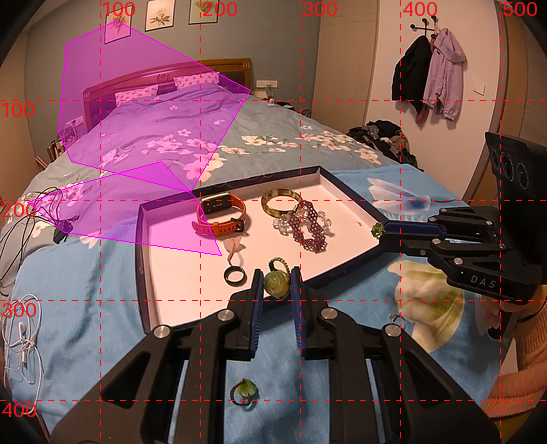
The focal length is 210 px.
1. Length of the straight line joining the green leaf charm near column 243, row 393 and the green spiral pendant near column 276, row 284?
approximately 3.8 inches
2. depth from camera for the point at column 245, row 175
approximately 19.9 inches
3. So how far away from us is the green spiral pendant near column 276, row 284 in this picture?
approximately 4.7 inches
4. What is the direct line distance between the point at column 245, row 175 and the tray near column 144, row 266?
approximately 14.4 inches
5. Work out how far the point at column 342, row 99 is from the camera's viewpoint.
approximately 75.8 inches
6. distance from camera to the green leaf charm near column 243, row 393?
approximately 4.6 inches
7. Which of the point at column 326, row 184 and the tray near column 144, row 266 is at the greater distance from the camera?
the point at column 326, row 184
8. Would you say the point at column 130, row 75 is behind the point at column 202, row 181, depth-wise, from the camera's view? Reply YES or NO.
YES
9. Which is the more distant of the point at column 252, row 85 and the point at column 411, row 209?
the point at column 252, row 85
